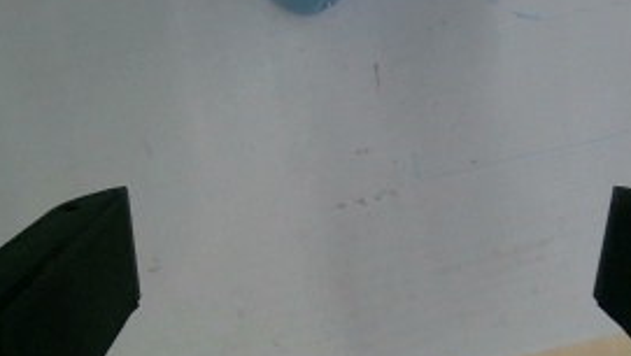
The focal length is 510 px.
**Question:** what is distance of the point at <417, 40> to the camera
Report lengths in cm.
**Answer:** 27

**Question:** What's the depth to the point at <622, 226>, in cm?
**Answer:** 9

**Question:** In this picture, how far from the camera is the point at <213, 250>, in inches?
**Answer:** 11

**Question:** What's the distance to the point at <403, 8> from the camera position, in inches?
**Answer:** 10

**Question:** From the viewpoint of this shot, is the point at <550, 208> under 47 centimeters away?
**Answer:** yes

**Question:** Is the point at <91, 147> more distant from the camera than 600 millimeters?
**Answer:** no

